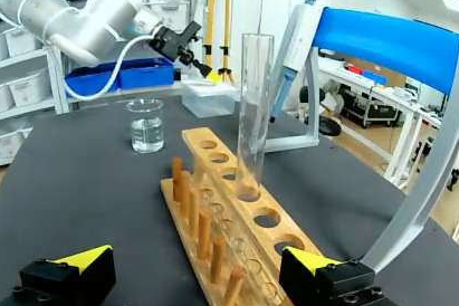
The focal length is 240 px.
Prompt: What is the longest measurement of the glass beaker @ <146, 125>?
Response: 96 millimetres

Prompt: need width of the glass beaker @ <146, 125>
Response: 54 millimetres

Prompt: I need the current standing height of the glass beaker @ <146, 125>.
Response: 79 millimetres

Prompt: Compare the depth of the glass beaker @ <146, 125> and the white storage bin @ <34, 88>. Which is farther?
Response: The white storage bin

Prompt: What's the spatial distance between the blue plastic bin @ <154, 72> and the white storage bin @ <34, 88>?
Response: 973 millimetres

